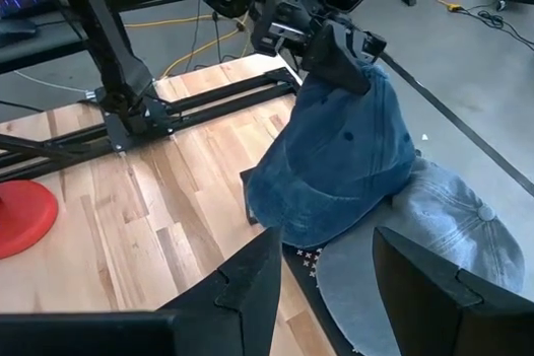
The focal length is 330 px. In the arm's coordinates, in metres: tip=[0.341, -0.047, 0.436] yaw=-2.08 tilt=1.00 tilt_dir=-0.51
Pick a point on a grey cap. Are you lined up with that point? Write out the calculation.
Grey cap: at (457, 233)
Spot straight below the gripper: below the picture
Offset right in the picture ~ 0.152 m
Offset up in the picture ~ 0.110 m
Picture right, in the arm's axes = (cos(yaw), sin(yaw)) = (cos(-2.08), sin(-2.08)) = (-0.487, -0.873)
Picture up, in the arm's axes = (-sin(yaw), cos(yaw)) = (0.873, -0.487)
Move = offset right * picture right + offset up * picture up = 0.152 * (-0.487, -0.873) + 0.110 * (0.873, -0.487) = (0.022, -0.186) m
Target = tip + move = (0.341, -0.047) + (0.022, -0.186) = (0.363, -0.233) m
Distance to move = sqrt(0.022**2 + (-0.186)**2) = 0.187 m
Lined up (within 0.02 m)? 0.187 >= 0.02, so no
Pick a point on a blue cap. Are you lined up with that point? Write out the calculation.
Blue cap: at (335, 151)
Spot straight below the gripper: below the picture
Offset right in the picture ~ 0.030 m
Offset up in the picture ~ 0.202 m
Picture right, in the arm's axes = (cos(yaw), sin(yaw)) = (cos(-2.08), sin(-2.08)) = (-0.487, -0.873)
Picture up, in the arm's axes = (-sin(yaw), cos(yaw)) = (0.873, -0.487)
Move = offset right * picture right + offset up * picture up = 0.030 * (-0.487, -0.873) + 0.202 * (0.873, -0.487) = (0.162, -0.125) m
Target = tip + move = (0.341, -0.047) + (0.162, -0.125) = (0.503, -0.172) m
Distance to move = sqrt(0.162**2 + (-0.125)**2) = 0.205 m
Lined up (within 0.02 m)? 0.205 >= 0.02, so no
